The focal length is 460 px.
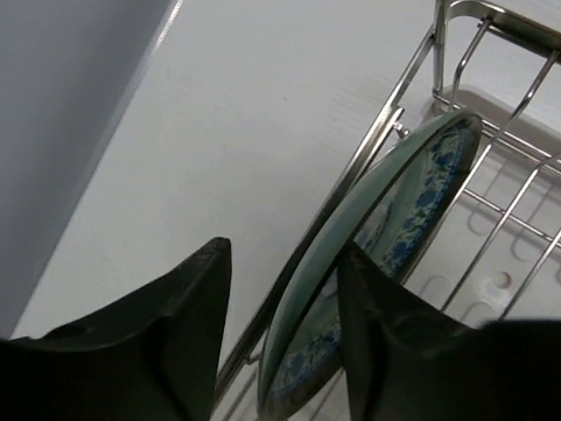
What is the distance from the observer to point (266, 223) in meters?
0.32

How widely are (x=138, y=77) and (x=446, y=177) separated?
0.25 meters

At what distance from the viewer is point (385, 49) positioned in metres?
0.29

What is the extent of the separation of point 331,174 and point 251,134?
65 millimetres

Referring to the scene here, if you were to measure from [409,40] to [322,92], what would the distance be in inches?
2.59

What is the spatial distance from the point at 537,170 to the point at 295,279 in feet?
0.62

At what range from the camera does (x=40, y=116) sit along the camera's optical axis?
0.35m

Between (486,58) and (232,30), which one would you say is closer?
(486,58)

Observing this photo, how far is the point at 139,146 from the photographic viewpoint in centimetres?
35.5

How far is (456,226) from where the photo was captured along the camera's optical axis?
10.63 inches

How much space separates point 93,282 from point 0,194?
98 mm

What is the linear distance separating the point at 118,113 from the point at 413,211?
0.25 m

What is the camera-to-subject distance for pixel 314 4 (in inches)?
12.24

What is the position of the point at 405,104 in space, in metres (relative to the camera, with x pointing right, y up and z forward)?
(0.078, 0.067, 0.283)

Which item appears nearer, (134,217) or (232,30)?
(232,30)

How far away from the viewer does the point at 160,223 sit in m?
0.35

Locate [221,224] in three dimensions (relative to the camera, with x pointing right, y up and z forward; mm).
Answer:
(-42, -10, 332)

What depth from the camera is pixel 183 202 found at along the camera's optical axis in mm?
342

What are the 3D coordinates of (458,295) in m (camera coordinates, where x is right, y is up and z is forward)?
(0.106, -0.051, 0.269)

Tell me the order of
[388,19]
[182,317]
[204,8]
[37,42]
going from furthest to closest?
[204,8] → [37,42] → [388,19] → [182,317]

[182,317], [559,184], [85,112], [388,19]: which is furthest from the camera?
[85,112]

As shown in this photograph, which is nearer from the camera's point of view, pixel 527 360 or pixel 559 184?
pixel 527 360

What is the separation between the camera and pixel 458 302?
269 mm
